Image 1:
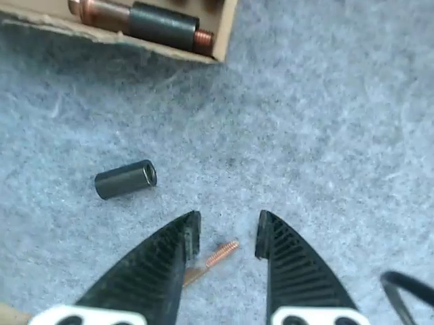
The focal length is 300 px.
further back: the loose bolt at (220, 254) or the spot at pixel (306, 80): the loose bolt at (220, 254)
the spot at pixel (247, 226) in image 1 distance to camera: 8 inches
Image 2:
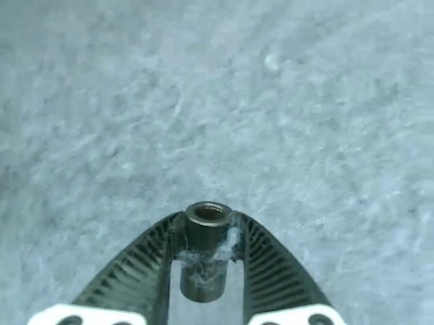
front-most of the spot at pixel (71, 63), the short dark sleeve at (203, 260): the short dark sleeve at (203, 260)
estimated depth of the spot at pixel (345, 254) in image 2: 6 inches
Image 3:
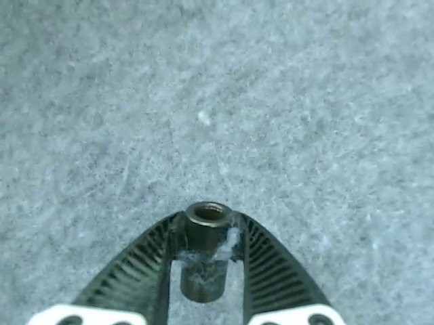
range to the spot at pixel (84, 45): 7 inches
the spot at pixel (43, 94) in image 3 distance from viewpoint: 8 inches
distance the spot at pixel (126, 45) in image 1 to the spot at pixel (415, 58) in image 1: 6 inches
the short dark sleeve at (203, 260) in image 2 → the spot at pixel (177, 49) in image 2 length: 4 inches
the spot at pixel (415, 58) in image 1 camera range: 7 inches
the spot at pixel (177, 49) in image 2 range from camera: 7 inches
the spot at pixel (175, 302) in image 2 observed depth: 6 inches
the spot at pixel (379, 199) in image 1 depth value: 8 inches
